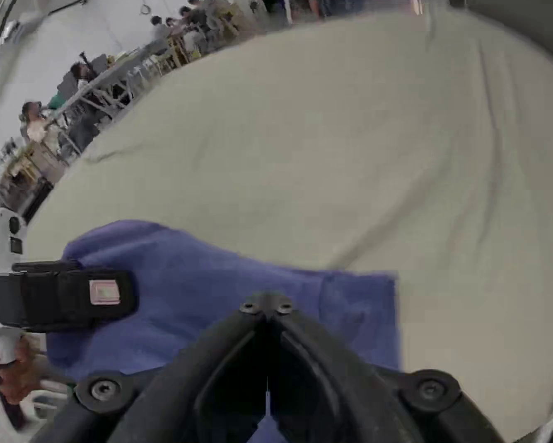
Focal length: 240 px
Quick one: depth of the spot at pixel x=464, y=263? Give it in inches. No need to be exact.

Roughly 7 inches

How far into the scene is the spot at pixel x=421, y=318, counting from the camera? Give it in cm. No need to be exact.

Roughly 18 centimetres

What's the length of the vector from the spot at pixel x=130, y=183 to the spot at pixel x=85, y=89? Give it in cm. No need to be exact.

Roughly 91 centimetres

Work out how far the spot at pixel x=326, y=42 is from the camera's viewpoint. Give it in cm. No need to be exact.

Roughly 65 centimetres

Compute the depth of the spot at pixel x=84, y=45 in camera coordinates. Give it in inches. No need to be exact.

Roughly 196 inches

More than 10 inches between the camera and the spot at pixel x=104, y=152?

Yes

